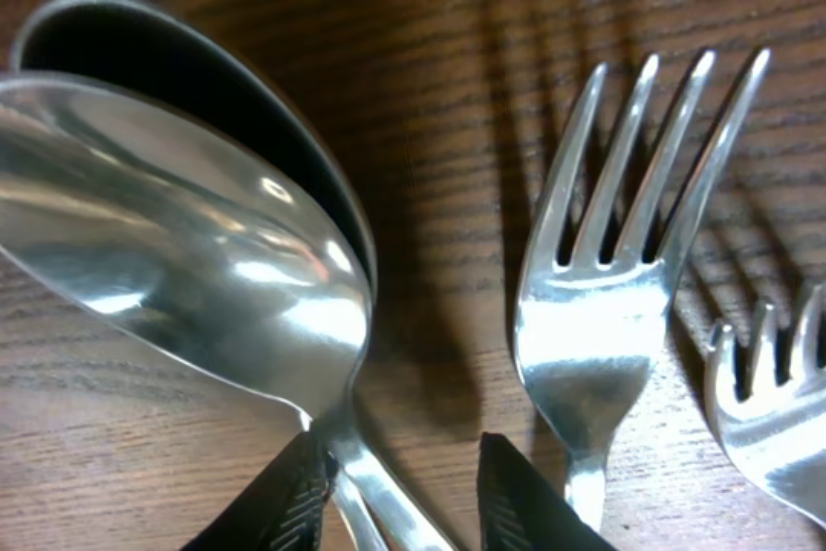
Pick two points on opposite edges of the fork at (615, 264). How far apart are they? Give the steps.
Real size ≈ 2.6 cm
Endpoints: (531, 234), (675, 287)
Size in pixels = sqrt((675 - 531)^2 + (287 - 234)^2) = 153 px
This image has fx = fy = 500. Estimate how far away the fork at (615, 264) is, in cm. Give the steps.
Depth = focal length * real size / size in pixels = 500 * 2.6 / 153 = 8.5 cm
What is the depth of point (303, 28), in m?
0.07
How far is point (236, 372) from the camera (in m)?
0.09
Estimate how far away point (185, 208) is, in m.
0.07
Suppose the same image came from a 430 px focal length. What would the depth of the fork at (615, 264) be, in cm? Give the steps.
Depth = focal length * real size / size in pixels = 430 * 2.6 / 153 = 7.3 cm
